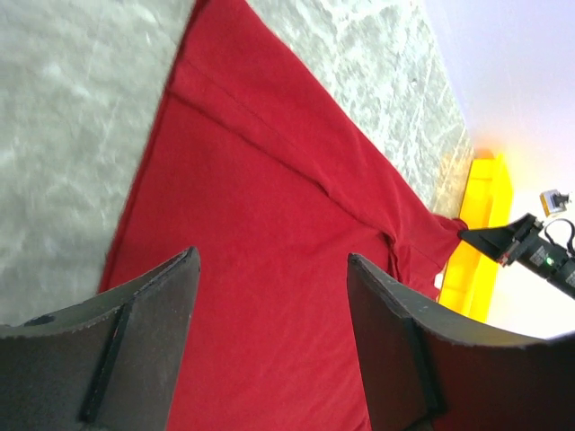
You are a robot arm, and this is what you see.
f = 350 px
Operator: The spot at <331, 280> nearer to the lens than the spot at <529, 275>? Answer yes or no.
Robot: yes
Operator: is the spot at <495, 236> nearer to camera compared to the spot at <119, 183>
Answer yes or no.
Robot: no
Operator: Quick one: depth of the spot at <31, 256>, in millimetres?
Robot: 177 millimetres
Operator: I want to know how far the spot at <503, 89> is from the camera. (in millimetres)
Robot: 586 millimetres
Operator: Where along the depth axis is the spot at <224, 366>, counting from the camera, in millimetres?
Robot: 286 millimetres
Operator: Could you tell me how far apart the spot at <503, 89> and the spot at <495, 236> really are, in millimetres?
Robot: 253 millimetres
